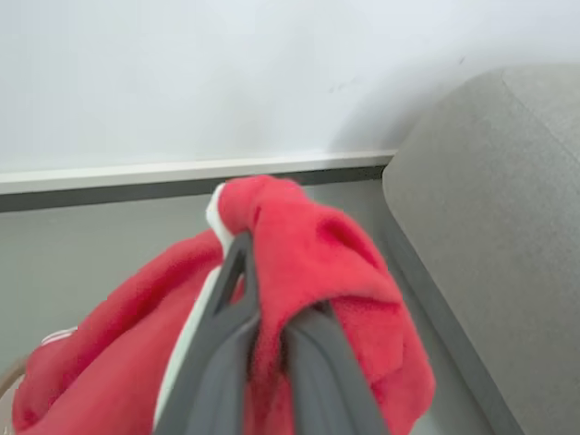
> What's the depth to the spot at pixel x=416, y=18?
Around 60.8cm
> What distance separates the spot at pixel x=510, y=230 from the spot at pixel x=221, y=47?
Around 38.4cm
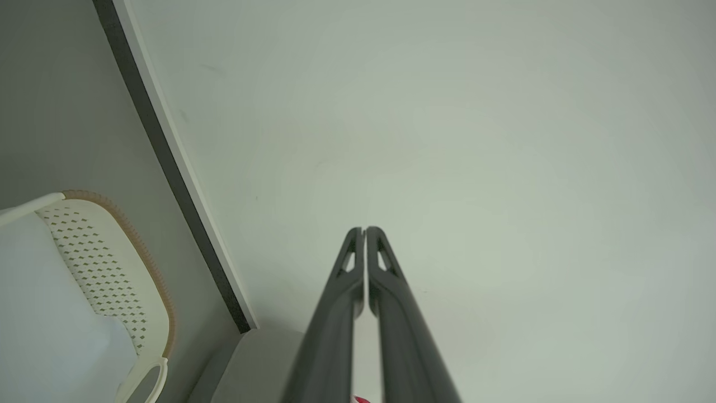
> What's the depth to the spot at pixel x=653, y=286?
Around 70.5cm
> What distance separates the spot at pixel x=653, y=286 from the spot at pixel x=568, y=165?
Around 47.7cm
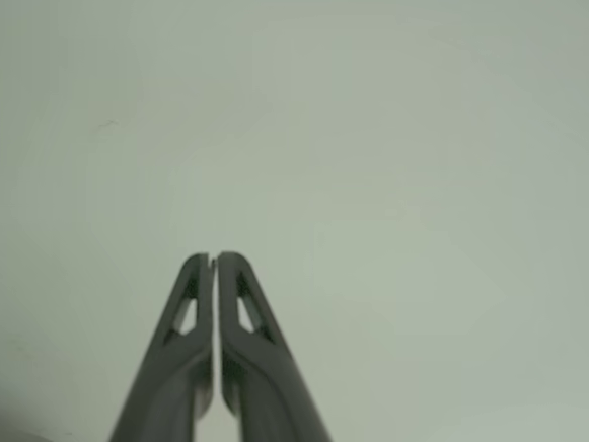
> What's the depth to the spot at pixel x=429, y=219?
Around 69.9cm
> What distance separates the spot at pixel x=521, y=419 from the spot at pixel x=60, y=303?
Around 77.2cm
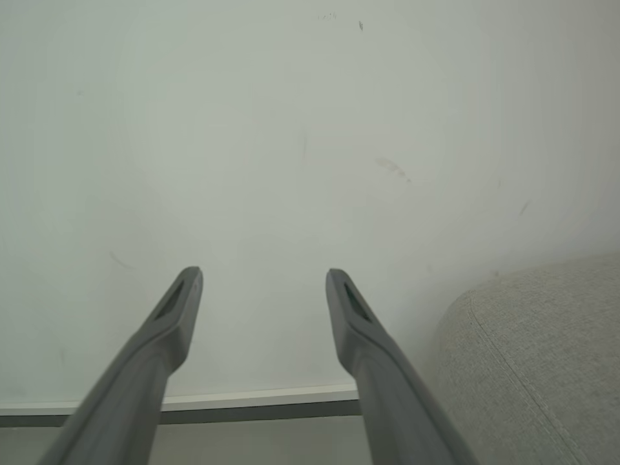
> What's the depth to the spot at pixel x=329, y=148?
Around 41.5cm
> What distance separates the spot at pixel x=575, y=200 from the spot at pixel x=78, y=425?
Around 55.1cm
